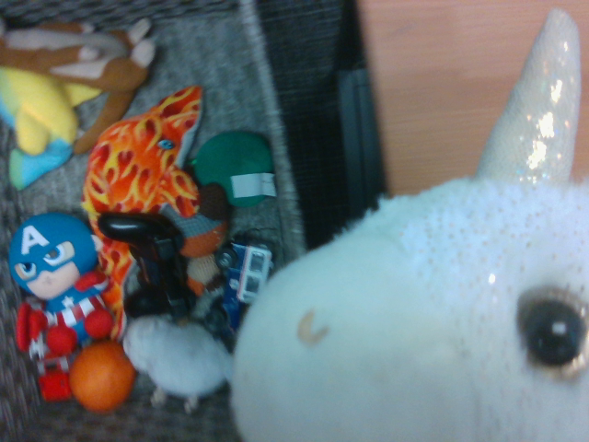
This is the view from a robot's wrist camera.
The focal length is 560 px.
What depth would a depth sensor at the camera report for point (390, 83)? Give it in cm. Around 27.3 centimetres.
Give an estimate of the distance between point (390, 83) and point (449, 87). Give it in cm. Around 2.8 centimetres.
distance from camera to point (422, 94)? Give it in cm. Around 27.2 centimetres.
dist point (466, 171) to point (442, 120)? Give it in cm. Around 2.8 centimetres.
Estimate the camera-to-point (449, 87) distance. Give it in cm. Around 27.1 centimetres.
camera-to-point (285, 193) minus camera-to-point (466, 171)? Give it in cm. Around 15.8 centimetres.
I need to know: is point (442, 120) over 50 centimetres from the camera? Nope.
